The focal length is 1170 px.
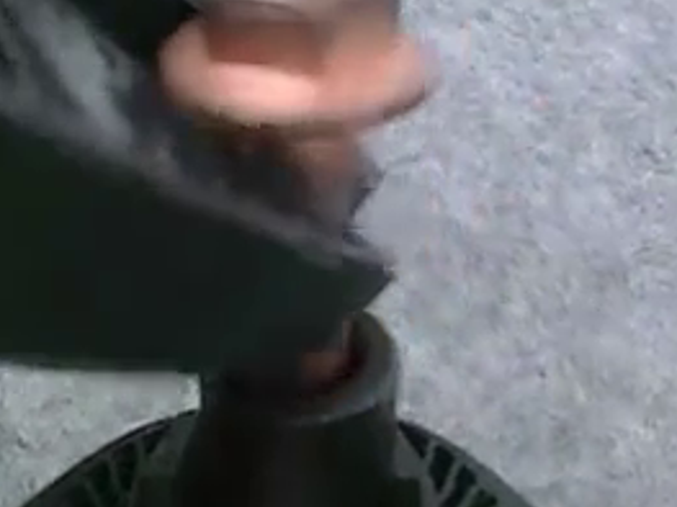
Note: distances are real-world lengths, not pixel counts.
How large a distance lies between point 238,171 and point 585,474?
20.6cm

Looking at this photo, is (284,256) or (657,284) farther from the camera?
(657,284)

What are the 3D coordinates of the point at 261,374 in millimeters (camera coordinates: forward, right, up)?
(106, -7, -11)

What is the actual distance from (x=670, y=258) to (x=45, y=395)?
17.5 centimetres

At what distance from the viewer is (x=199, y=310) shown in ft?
0.300

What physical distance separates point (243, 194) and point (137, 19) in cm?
2.1

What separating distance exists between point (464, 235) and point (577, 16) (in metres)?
0.108

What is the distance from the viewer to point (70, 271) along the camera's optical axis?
0.079 meters

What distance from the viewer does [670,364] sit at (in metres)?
0.307

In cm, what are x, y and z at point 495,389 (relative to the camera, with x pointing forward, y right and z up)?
(29.0, 3.9, -3.4)

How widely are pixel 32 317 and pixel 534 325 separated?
0.238 m

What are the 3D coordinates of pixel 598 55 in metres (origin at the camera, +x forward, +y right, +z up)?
(0.375, 0.084, 0.064)

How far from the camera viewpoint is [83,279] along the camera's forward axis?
0.080 meters

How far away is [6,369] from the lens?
262mm

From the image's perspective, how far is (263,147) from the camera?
10.4cm

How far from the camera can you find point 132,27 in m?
0.103

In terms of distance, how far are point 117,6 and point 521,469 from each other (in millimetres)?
202

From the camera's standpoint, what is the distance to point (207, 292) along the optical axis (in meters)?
0.091

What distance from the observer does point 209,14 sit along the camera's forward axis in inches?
4.04

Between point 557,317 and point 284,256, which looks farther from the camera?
point 557,317
